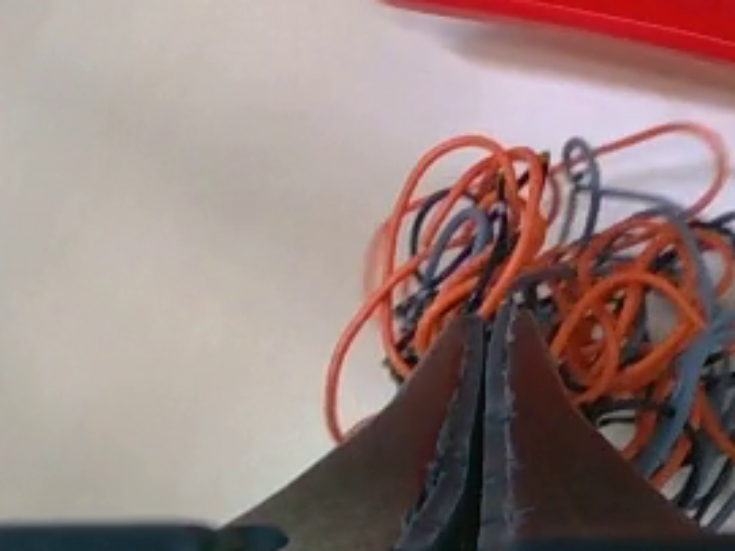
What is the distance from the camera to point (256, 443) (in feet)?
0.948

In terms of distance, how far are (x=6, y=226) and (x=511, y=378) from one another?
26.7 centimetres

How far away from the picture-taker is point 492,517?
0.080 m

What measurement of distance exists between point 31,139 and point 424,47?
0.454 ft

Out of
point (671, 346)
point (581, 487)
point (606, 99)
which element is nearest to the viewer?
point (581, 487)

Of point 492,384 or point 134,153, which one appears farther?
point 134,153

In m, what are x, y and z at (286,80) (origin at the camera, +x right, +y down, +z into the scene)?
(-0.022, -0.054, 0.299)

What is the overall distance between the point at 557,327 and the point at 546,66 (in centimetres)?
9.8

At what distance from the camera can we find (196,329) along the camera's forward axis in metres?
0.304

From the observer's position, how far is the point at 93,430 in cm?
31.9

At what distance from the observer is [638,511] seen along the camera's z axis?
80 mm

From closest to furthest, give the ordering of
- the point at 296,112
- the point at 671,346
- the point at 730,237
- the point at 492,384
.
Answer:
the point at 492,384, the point at 671,346, the point at 730,237, the point at 296,112

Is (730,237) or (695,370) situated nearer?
(695,370)

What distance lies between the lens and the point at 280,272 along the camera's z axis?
0.292 metres

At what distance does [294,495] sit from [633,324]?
0.109 metres

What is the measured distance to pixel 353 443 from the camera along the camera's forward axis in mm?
98

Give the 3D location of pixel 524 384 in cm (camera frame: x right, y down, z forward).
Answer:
(1.6, 1.1, 11.1)

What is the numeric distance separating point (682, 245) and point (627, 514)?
0.407ft

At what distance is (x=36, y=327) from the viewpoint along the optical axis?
1.102 ft

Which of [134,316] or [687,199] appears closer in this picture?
[687,199]

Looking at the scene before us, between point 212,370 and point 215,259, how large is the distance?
0.099 feet

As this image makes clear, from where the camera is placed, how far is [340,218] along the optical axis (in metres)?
0.284

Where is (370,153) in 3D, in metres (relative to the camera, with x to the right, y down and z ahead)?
(0.001, -0.032, 0.282)
